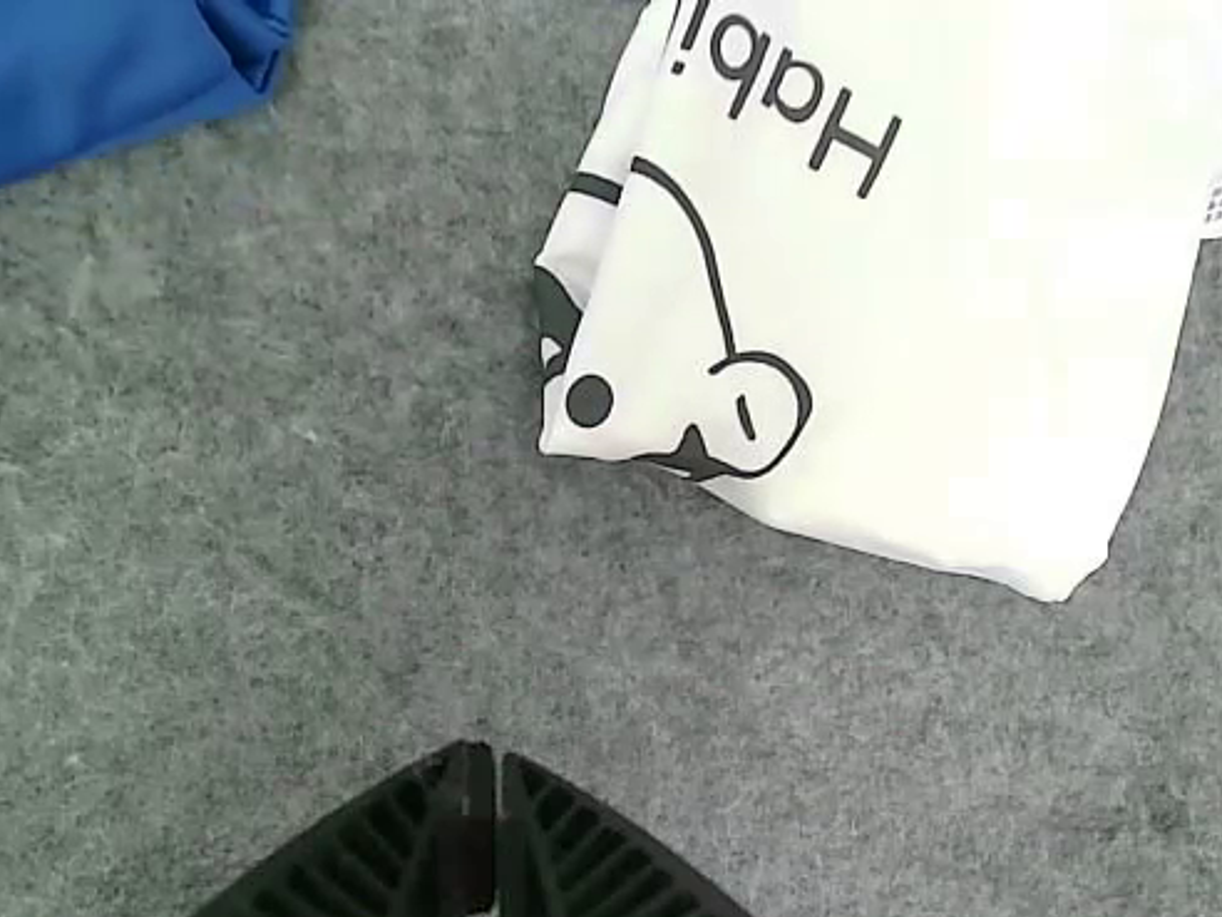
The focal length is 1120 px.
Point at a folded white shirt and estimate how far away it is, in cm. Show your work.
Position in the image: (925, 277)
Edges: (586, 147), (1185, 309)
Span in the image = √((1185 − 586)² + (309 − 147)²) = 621 px
True span ≈ 14.1 cm
Distance from the camera = focal length × true span / span in the image = 1120 × 14.1 / 621 = 25.4 cm
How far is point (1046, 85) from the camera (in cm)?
24.8
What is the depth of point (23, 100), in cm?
21.4
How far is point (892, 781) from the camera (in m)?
0.29
